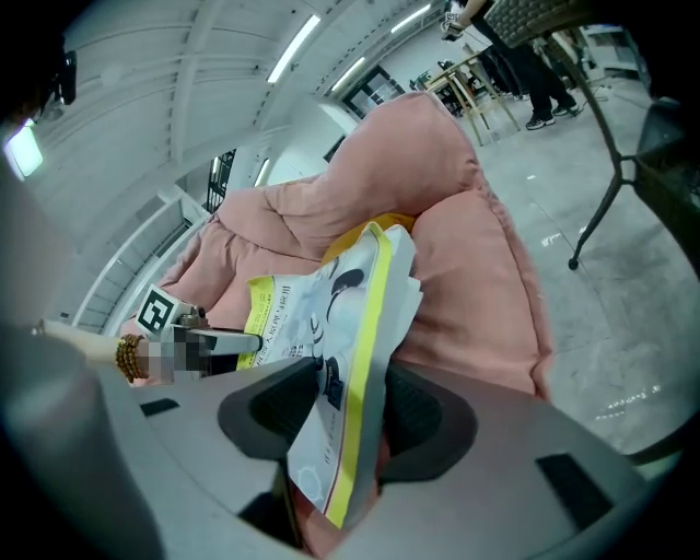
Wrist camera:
Q: What's the distance to the point at (468, 148) from the camera position?
A: 15 centimeters
Q: What's the distance to the point at (382, 158) from the camera position?
A: 19 centimeters
Q: What's the distance to the point at (281, 147) from the camera position?
A: 400 centimeters
Q: What's the distance to the point at (303, 152) from the camera position?
A: 405 centimeters
Q: What's the distance to the point at (237, 203) from the camera position?
A: 46 centimeters
Q: What's the distance to the point at (396, 132) from the camera position?
A: 17 centimeters
